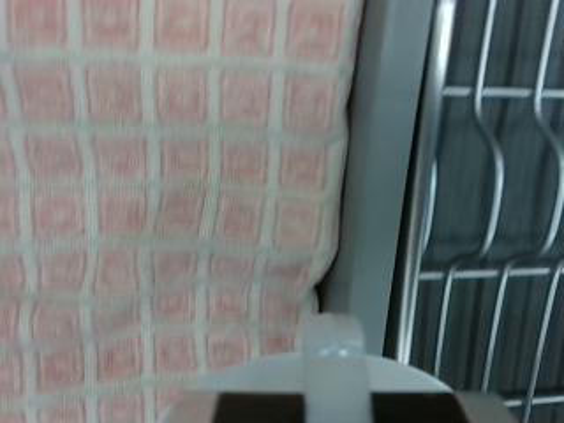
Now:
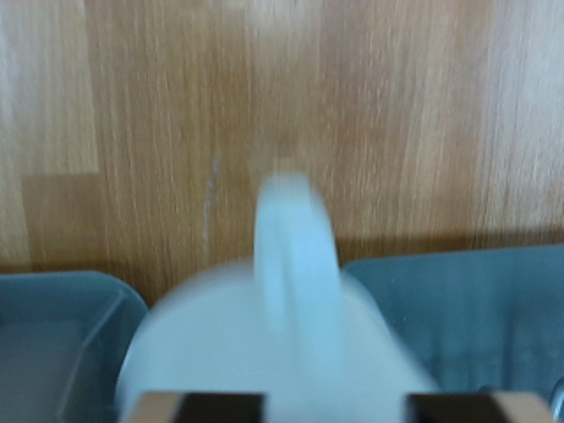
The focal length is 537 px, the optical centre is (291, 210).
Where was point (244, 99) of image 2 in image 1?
out of view
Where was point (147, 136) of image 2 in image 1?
out of view
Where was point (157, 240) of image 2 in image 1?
out of view
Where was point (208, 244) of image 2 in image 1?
out of view
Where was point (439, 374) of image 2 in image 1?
out of view
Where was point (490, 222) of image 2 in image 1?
out of view
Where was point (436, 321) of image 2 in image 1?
out of view
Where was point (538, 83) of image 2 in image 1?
out of view
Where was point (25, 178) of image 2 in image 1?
out of view
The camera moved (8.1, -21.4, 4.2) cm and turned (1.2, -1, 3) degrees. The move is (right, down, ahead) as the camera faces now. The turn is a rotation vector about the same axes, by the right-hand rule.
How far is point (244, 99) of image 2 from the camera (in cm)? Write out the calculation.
Match in image 1: out of view, so can't triangulate
Depth by eye ≈ 19.9 cm
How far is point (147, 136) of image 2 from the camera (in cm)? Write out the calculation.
Match in image 1: out of view, so can't triangulate
Depth by eye ≈ 19.7 cm
